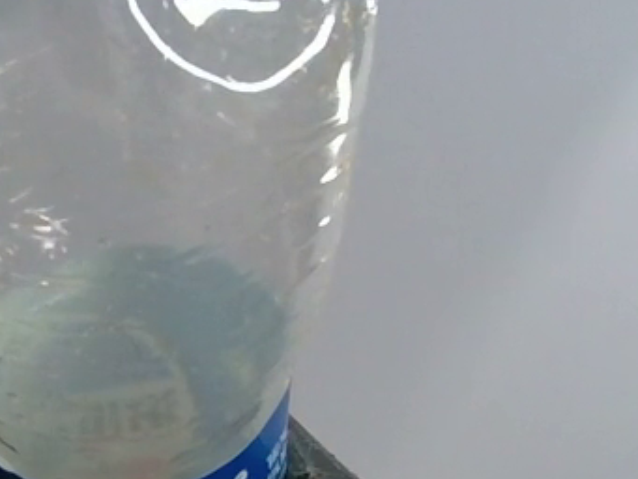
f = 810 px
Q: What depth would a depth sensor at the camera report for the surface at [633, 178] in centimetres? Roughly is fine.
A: 81
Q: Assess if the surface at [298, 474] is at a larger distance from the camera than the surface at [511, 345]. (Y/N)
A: N.
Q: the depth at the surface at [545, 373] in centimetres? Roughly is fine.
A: 79
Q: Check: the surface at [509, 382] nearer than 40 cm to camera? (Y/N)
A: N.
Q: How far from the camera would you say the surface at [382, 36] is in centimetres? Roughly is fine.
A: 81
